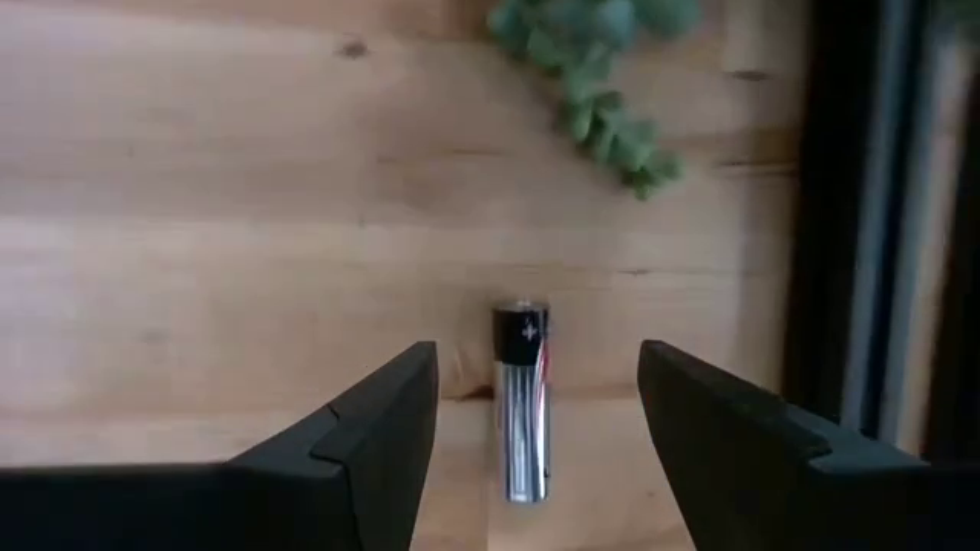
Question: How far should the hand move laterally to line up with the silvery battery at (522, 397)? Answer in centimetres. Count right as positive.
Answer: -0.4

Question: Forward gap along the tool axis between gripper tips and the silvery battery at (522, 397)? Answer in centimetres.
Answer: 1.4

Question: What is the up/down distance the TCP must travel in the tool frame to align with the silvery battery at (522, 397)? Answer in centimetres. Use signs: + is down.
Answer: 1.9

